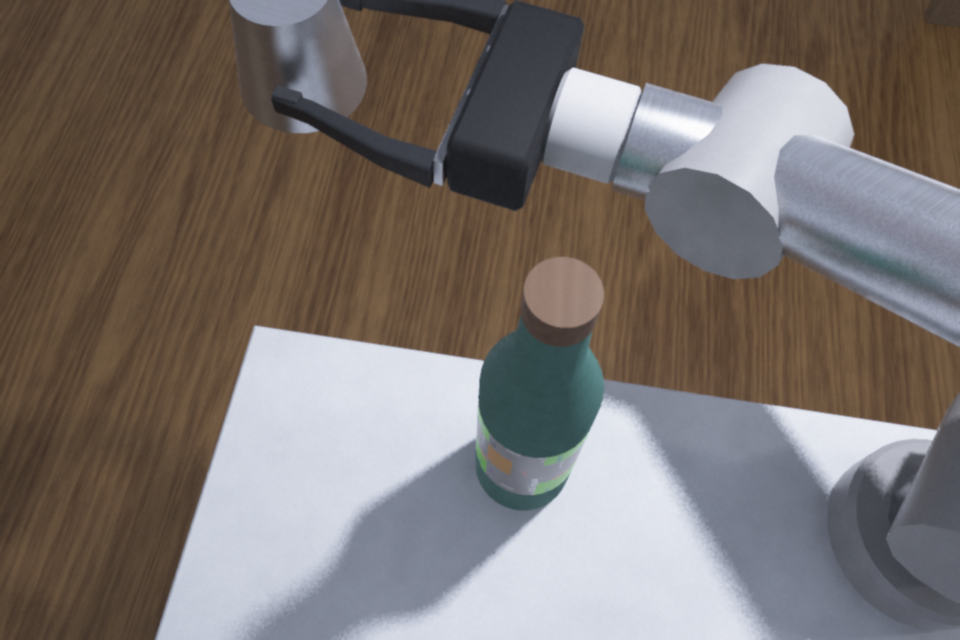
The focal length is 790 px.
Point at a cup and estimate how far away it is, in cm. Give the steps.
Location: (295, 57)
Endpoints: (237, 70), (359, 55)
Span in pixels = sqrt((359 - 237)^2 + (70 - 55)^2) = 123 px
True span: about 7.3 cm
Distance from the camera = focal length * true span / span in pixels = 790 * 7.3 / 123 = 46.9 cm
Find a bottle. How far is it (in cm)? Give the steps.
Location: (540, 388)
Endpoints: (479, 380), (603, 387)
Span in pixels = sqrt((603 - 479)^2 + (387 - 380)^2) = 124 px
True span: about 5.7 cm
Distance from the camera = focal length * true span / span in pixels = 790 * 5.7 / 124 = 36.3 cm
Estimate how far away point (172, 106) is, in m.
1.75
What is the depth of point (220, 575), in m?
0.47
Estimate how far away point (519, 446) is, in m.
0.38
